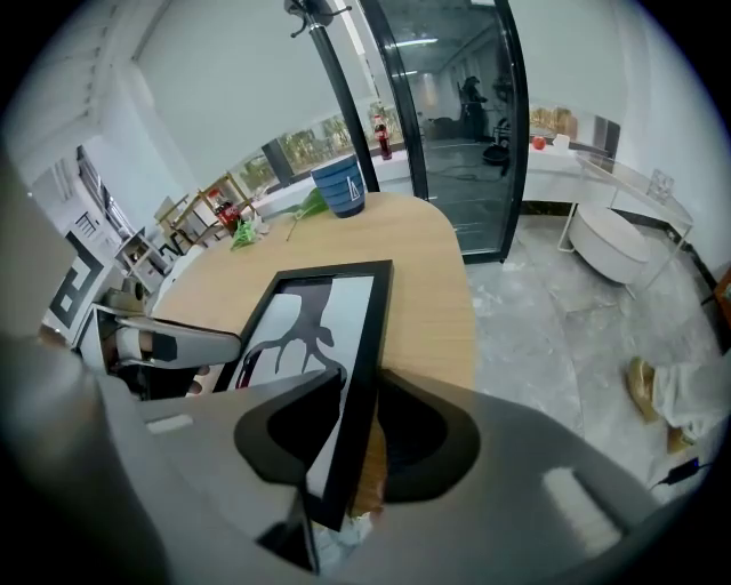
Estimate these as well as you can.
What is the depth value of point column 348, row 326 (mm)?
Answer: approx. 137 millimeters
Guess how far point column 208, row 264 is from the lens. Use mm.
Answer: approx. 403 millimeters
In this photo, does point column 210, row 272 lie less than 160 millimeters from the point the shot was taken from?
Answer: nope
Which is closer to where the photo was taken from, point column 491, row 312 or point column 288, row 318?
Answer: point column 288, row 318
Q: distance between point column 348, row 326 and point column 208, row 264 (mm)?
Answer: approx. 517 millimeters
